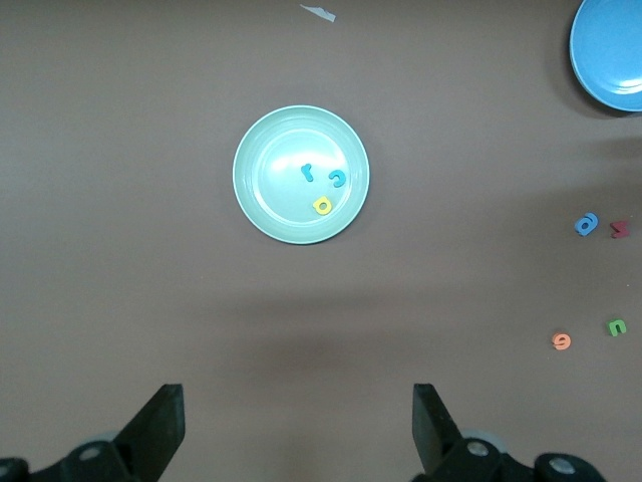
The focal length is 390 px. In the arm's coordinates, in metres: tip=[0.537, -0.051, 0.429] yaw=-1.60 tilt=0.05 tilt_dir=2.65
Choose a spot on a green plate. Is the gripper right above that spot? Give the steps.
Green plate: at (262, 200)
Spot straight below the gripper: (323, 249)
Gap right in the image ~ -0.089 m
Gap up in the image ~ 0.076 m
Image right, in the arm's axes = (cos(yaw), sin(yaw)) = (cos(-1.60), sin(-1.60)) = (-0.029, -1.000)
Image up, in the arm's axes = (-sin(yaw), cos(yaw)) = (1.000, -0.029)
Move = gap right * image right + gap up * image up = -0.089 * (-0.029, -1.000) + 0.076 * (1.000, -0.029) = (0.079, 0.087) m
New position = tip + move = (0.537, -0.051) + (0.079, 0.087) = (0.616, 0.036) m
Length of the move = sqrt(0.079**2 + 0.087**2) = 0.118 m
Lined up (within 0.02 m)? 0.118 >= 0.02, so no
